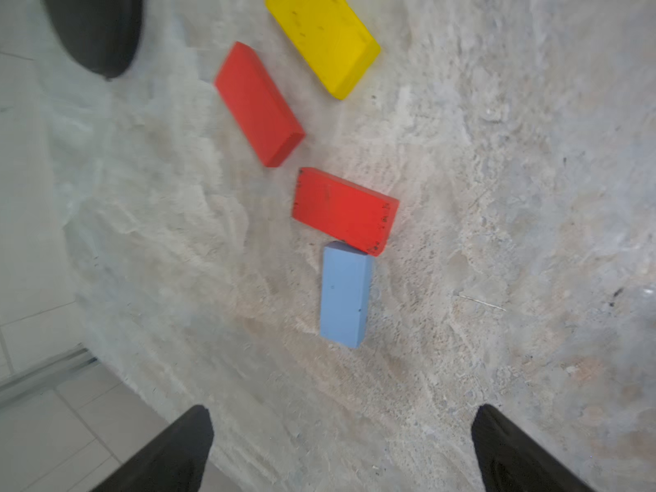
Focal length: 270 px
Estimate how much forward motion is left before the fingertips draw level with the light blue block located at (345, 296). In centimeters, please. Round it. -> Roughly 8cm.
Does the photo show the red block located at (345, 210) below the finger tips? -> No.
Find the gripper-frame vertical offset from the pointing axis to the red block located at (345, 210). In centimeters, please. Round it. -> Up: 4cm.
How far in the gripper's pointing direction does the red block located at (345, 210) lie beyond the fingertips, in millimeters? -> Roughly 84mm.
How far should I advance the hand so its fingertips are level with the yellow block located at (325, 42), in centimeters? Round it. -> Roughly 10cm.
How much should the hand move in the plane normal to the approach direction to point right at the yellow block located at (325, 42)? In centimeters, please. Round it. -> Left: 1cm; up: 11cm.
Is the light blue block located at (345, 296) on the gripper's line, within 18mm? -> Yes.
